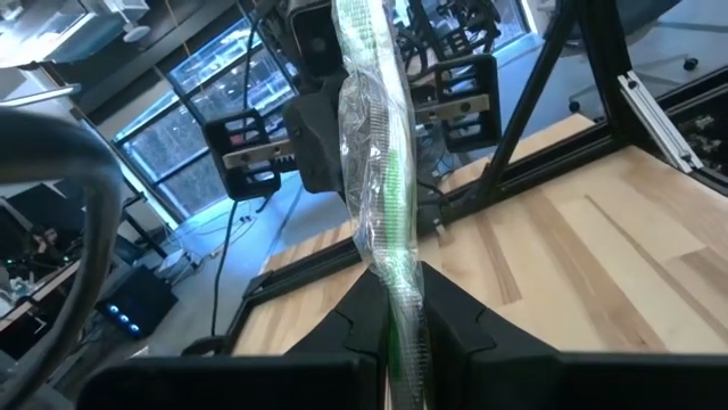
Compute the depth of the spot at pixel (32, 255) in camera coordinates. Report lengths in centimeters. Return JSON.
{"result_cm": 313.1}
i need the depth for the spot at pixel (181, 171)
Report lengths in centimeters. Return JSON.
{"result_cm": 492.2}
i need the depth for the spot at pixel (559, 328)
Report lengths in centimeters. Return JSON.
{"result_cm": 36.3}
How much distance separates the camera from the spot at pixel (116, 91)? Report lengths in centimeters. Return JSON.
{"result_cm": 443.6}
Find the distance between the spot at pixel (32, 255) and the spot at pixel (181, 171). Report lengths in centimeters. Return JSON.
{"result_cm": 204.3}
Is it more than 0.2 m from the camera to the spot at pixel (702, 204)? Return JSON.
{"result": true}
